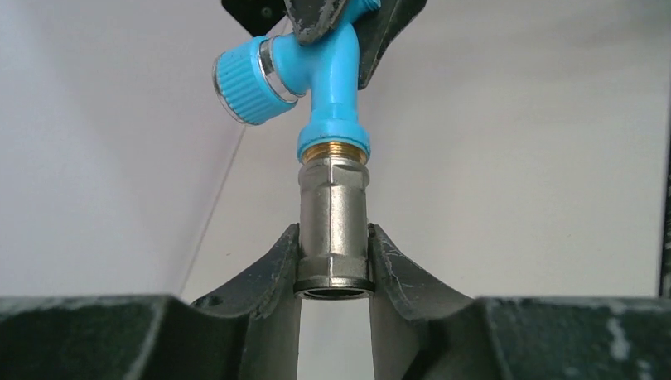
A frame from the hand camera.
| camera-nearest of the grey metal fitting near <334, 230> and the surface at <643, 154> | the grey metal fitting near <334, 230> |
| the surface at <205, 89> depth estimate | 75.5 centimetres |
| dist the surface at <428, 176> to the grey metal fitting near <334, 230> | 37.5 centimetres |
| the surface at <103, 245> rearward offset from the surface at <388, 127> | 8.3 centimetres |
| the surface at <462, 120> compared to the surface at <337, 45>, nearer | the surface at <337, 45> |
